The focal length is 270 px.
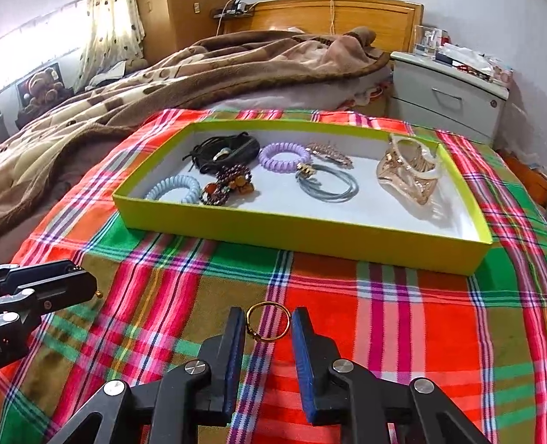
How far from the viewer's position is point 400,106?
77.6 centimetres

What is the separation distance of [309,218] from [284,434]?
0.11 metres

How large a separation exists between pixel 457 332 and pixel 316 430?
0.10 m

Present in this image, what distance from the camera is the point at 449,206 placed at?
0.20m

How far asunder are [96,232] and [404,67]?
2.984ft

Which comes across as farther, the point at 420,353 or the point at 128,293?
the point at 128,293

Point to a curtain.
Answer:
[111,14]

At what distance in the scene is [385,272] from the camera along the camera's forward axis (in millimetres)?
159

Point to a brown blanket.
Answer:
[181,75]

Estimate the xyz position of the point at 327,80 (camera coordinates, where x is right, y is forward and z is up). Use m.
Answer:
(0.136, 0.601, 0.361)

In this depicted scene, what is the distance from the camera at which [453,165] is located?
0.20 metres

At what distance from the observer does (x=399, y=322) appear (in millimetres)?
132

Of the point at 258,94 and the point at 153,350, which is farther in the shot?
the point at 258,94

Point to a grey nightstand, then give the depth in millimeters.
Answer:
(450, 97), 623 millimeters

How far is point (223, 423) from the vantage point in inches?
2.36

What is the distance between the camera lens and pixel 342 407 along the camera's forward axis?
6.0cm

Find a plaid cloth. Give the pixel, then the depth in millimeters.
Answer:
(420, 318), 132 millimeters

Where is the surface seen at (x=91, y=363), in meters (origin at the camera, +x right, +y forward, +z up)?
(-0.110, 0.115, -0.082)

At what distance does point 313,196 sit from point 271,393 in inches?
5.91

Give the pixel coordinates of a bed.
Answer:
[311,305]

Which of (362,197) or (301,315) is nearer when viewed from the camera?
(301,315)

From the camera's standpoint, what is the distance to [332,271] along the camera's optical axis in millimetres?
163

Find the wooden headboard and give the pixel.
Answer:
(333, 14)
